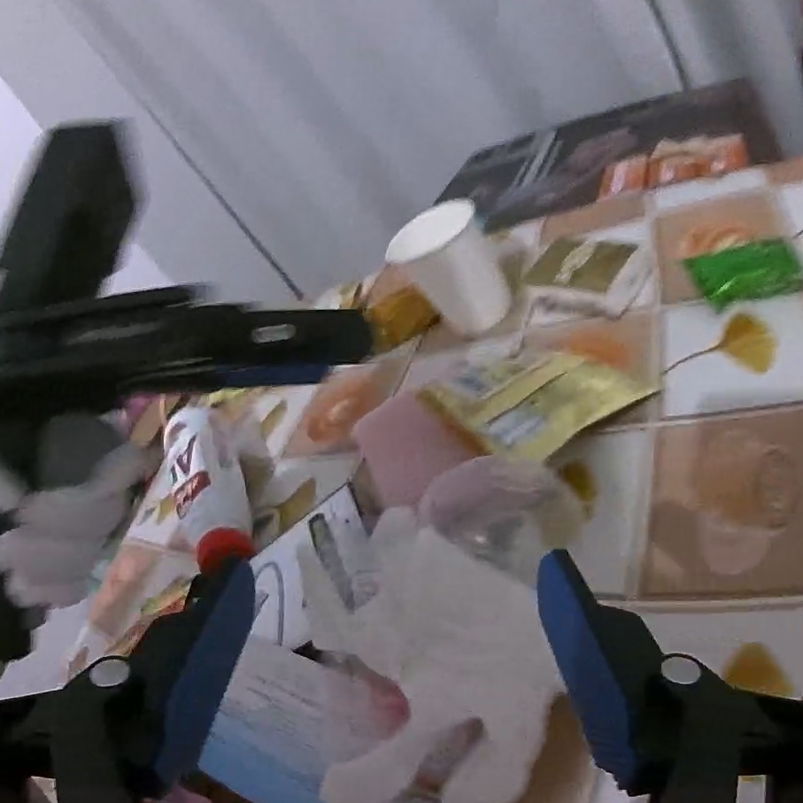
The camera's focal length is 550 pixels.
Measured in real life, the narrower of the green wrapper and the white paper cup is the green wrapper.
The side of the image the white paper cup must move toward to reach the green wrapper is the right.
